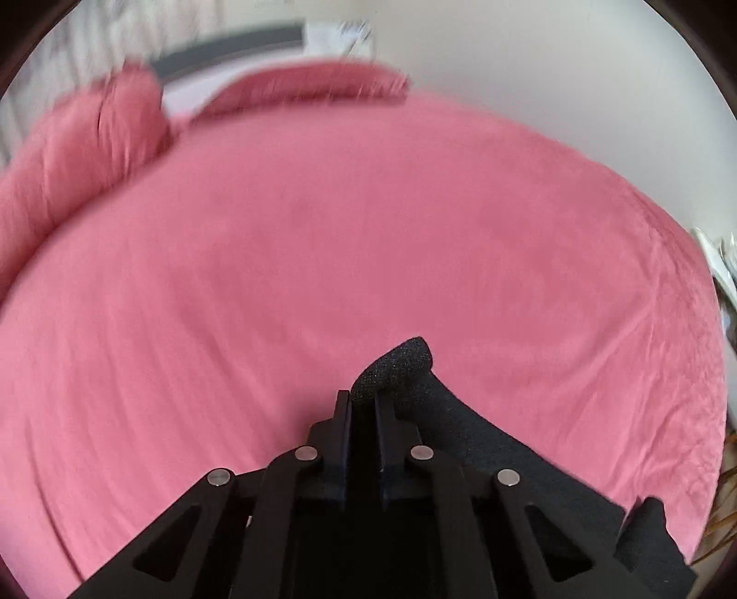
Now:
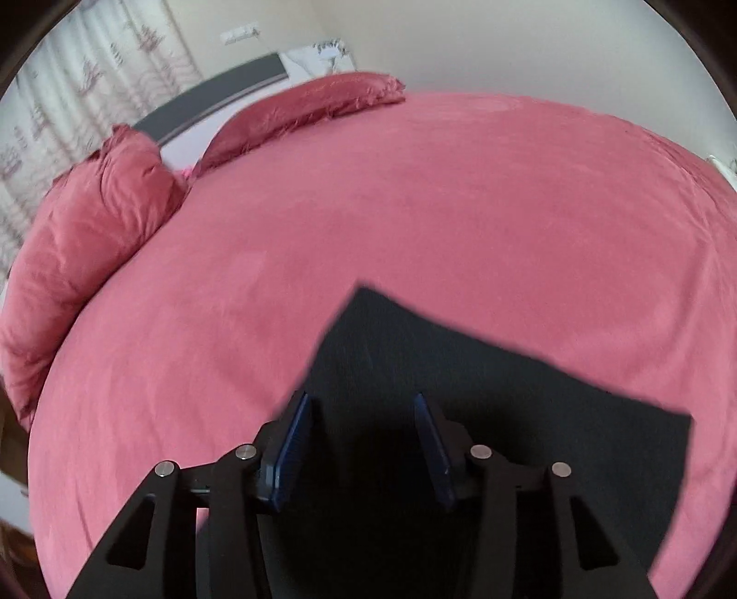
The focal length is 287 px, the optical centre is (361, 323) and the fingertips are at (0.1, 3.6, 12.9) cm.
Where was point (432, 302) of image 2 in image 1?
[366, 292]
